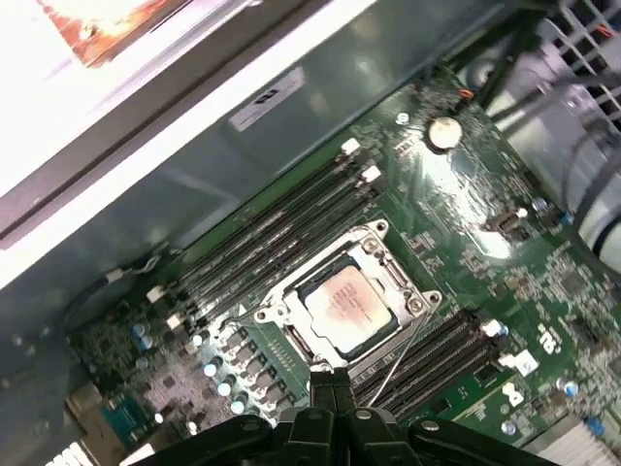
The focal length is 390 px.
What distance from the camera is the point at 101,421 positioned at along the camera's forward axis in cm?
23.1

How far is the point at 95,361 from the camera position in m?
0.247

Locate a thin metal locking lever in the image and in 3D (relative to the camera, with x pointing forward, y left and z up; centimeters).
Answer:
(400, 353), at (24.0, -5.7, -7.3)

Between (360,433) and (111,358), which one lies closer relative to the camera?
(360,433)

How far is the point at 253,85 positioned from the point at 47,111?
25.5cm

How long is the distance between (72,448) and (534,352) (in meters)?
0.274

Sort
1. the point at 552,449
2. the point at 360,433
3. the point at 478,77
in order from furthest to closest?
the point at 478,77 → the point at 552,449 → the point at 360,433

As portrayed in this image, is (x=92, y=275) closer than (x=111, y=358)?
Yes

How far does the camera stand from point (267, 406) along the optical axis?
0.798ft

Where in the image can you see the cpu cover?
(392, 278)

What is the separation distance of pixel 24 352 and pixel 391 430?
178 mm

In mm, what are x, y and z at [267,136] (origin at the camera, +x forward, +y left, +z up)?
(168, 18, 44)

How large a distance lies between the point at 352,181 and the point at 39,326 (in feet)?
0.610

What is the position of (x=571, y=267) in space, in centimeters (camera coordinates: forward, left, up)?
(23.8, -16.5, -1.9)

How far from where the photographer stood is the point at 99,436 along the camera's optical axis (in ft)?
0.734

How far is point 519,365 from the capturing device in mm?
239

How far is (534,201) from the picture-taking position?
9.40 inches

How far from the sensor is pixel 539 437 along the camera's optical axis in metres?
0.236

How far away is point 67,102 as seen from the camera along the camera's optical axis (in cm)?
27.4
